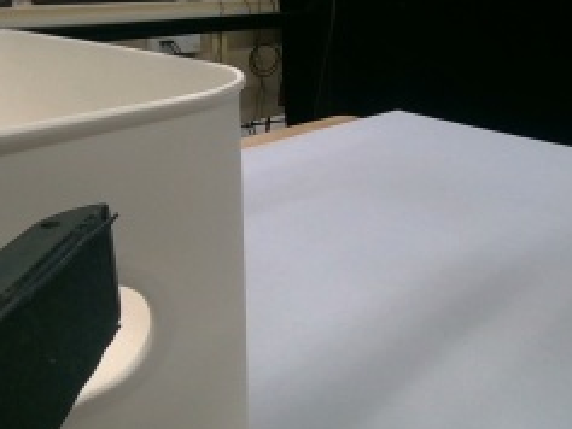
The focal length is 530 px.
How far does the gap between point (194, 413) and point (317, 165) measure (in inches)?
15.64

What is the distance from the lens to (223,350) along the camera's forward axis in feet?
0.50

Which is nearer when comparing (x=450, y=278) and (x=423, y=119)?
(x=450, y=278)

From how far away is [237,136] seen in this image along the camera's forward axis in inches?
5.29

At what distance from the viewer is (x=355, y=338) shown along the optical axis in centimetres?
27.3

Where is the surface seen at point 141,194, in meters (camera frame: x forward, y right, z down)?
(0.112, -0.031, -0.004)

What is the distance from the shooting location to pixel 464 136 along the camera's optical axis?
2.004ft

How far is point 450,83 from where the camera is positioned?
4.249 feet

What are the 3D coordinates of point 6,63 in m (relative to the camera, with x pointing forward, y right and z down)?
(0.288, -0.154, -0.083)

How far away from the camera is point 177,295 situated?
5.08 inches

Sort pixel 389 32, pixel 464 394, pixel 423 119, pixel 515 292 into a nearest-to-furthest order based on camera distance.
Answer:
pixel 464 394 → pixel 515 292 → pixel 423 119 → pixel 389 32

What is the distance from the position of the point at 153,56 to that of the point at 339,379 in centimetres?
16.2

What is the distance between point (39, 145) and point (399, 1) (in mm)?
1428

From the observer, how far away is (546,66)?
1088 mm

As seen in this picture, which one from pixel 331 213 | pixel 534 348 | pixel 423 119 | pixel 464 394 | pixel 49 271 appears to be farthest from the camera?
pixel 423 119

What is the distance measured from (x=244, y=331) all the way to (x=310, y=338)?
0.387 ft

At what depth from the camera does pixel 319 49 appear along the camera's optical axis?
1542 millimetres

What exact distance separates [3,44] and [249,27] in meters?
1.22

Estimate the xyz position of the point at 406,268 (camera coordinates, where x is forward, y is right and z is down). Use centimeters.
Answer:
(33.6, 7.8, 3.5)

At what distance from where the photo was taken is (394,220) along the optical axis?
15.81 inches

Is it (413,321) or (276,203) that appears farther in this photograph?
(276,203)

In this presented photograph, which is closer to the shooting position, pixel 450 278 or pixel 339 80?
pixel 450 278

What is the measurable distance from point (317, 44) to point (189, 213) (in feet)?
4.96
